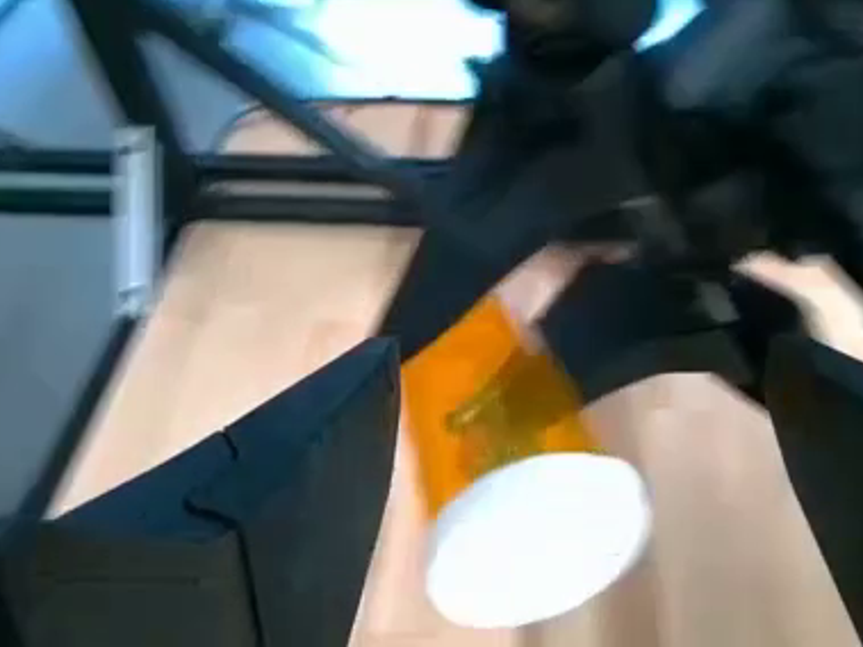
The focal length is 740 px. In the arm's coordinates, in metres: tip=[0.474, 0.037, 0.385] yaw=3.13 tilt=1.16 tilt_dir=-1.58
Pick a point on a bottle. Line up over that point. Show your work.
Bottle: pixel (506, 447)
Spot straight below the gripper: (578, 534)
Gap right in the picture: about -0.014 m
Gap up in the picture: about 0.014 m
Picture right, in the arm's axes = (cos(yaw), sin(yaw)) = (cos(3.13), sin(3.13)) = (-1.000, 0.012)
Picture up, in the arm's axes = (-sin(yaw), cos(yaw)) = (-0.012, -1.000)
Move = gap right * picture right + gap up * picture up = -0.014 * (-1.000, 0.012) + 0.014 * (-0.012, -1.000) = (0.014, -0.014) m
Target = tip + move = (0.474, 0.037) + (0.014, -0.014) = (0.488, 0.023) m
Length of the move = sqrt(0.014^2 + (-0.014)^2) = 0.01980 m
Lined up to begin with (within 0.02 m)? 0.01980 < 0.02, so yes
